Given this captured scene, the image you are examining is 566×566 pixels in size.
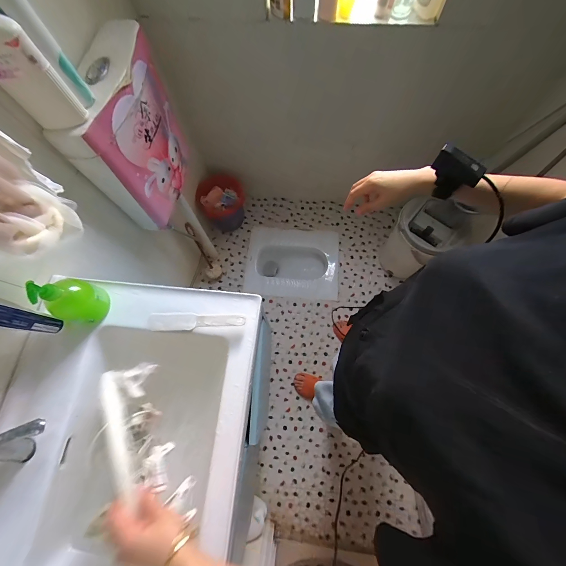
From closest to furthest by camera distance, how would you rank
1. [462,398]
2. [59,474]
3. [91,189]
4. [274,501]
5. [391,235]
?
[462,398]
[59,474]
[91,189]
[274,501]
[391,235]

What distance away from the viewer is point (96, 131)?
568mm

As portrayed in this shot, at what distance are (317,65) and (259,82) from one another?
0.237m

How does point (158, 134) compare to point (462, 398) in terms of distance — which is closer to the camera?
point (462, 398)

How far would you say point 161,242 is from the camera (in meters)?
1.042

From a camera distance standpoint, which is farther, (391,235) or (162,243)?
(391,235)

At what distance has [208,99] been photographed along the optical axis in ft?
3.683

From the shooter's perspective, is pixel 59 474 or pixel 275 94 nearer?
pixel 59 474

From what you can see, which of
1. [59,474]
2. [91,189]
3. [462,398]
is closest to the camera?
[462,398]

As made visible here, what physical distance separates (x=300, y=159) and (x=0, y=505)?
1576mm

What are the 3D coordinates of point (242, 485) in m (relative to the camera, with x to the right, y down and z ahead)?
(-0.176, 0.878, 1.167)

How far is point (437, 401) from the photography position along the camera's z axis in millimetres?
231

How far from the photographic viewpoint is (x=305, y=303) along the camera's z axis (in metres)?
1.427

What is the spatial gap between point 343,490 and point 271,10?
1.756 metres

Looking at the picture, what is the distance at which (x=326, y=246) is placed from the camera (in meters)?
1.517

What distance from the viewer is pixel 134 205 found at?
77.2cm

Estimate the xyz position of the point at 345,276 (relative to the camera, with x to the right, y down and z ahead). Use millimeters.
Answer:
(340, -33, 1457)

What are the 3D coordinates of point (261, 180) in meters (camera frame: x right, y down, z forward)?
(-0.124, -0.595, 1.568)

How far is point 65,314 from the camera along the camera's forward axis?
1.751 ft

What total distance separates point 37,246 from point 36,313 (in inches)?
8.08

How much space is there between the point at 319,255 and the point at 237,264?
0.464 metres

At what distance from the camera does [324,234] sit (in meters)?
1.537

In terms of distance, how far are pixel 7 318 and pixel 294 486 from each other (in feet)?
3.985
